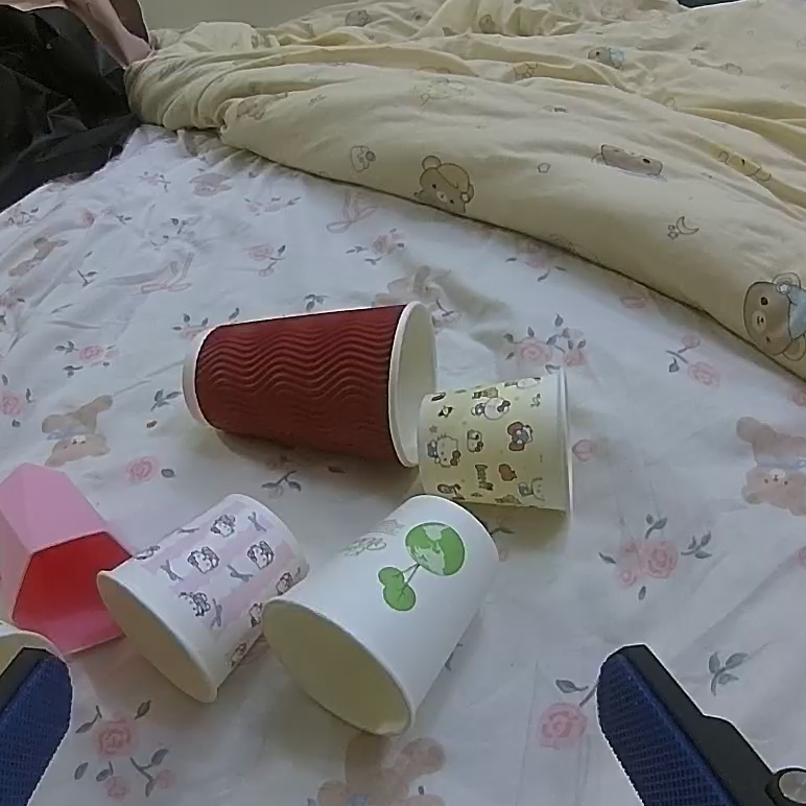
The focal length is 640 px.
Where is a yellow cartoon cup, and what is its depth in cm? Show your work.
Position in the image: (501, 445)
Edges: (419, 442), (568, 442)
Size in pixels = 568 − 419 = 149 px
True size ≈ 6.9 cm
Distance from the camera = focal length × true size / size in pixels = 640 × 6.9 / 149 = 29.6 cm
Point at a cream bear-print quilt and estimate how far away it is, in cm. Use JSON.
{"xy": [778, 142], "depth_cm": 43.1}
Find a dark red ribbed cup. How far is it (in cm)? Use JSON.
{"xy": [308, 382], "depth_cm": 31.6}
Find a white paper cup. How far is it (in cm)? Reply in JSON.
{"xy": [386, 607], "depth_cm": 21.7}
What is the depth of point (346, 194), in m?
0.569
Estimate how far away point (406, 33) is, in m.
0.975
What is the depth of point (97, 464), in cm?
37.9
